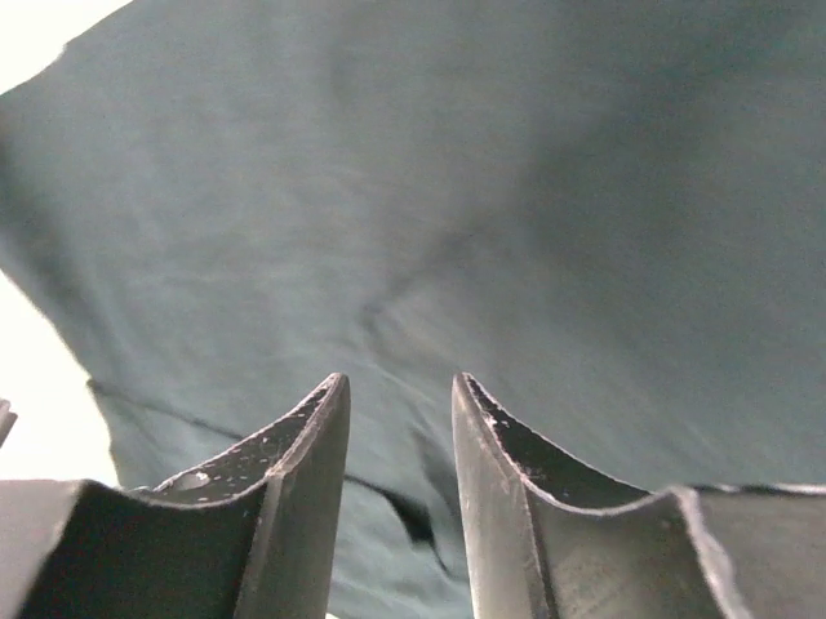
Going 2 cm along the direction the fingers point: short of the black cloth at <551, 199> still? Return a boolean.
true
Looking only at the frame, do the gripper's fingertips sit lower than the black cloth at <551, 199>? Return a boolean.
true
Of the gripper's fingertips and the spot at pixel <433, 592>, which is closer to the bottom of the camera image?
the spot at pixel <433, 592>
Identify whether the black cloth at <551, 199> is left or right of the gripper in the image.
right
